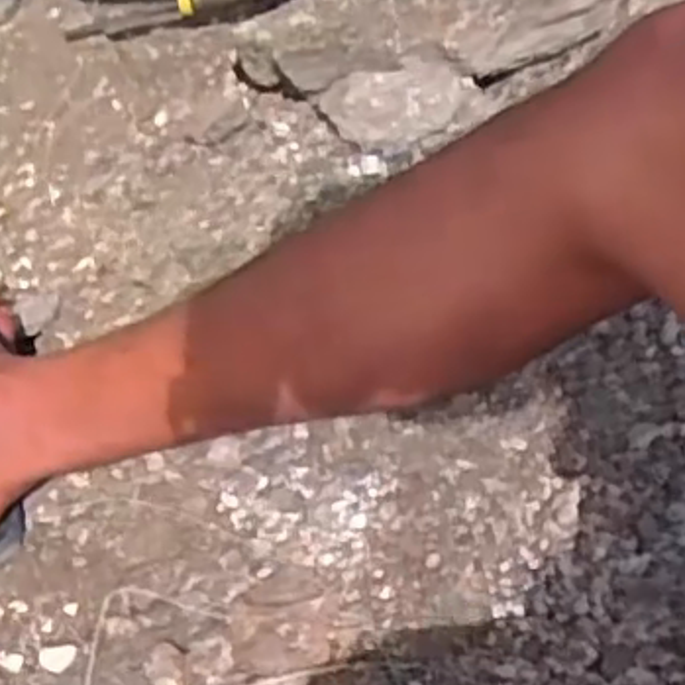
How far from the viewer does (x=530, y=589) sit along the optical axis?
0.690 metres

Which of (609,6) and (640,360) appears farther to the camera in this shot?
(609,6)

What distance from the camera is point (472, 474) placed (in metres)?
0.740

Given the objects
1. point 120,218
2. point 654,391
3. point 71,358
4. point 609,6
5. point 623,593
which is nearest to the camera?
point 71,358

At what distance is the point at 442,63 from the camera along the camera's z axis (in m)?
0.948

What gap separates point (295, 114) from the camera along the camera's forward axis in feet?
3.245

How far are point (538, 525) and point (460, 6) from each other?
0.475m

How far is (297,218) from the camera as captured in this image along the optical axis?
2.911 feet

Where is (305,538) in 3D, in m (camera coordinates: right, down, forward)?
(-0.024, 0.122, 0.699)

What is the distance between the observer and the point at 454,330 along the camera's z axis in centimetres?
52.4

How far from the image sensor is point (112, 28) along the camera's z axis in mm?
1152

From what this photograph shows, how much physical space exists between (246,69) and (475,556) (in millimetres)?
543

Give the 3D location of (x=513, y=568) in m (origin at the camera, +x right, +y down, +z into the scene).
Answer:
(0.103, 0.138, 0.697)

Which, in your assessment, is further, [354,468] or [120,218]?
[120,218]

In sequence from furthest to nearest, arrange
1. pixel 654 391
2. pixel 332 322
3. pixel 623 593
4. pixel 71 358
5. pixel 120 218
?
pixel 120 218
pixel 654 391
pixel 623 593
pixel 71 358
pixel 332 322

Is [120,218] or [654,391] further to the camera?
[120,218]

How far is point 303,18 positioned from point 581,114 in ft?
2.031

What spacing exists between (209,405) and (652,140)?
0.827ft

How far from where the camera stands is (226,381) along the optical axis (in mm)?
569

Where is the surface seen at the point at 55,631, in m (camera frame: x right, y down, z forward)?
(-0.175, 0.177, 0.670)

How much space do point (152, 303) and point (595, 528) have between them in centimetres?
35.4

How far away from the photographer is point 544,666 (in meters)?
0.654

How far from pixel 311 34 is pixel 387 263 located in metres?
0.540
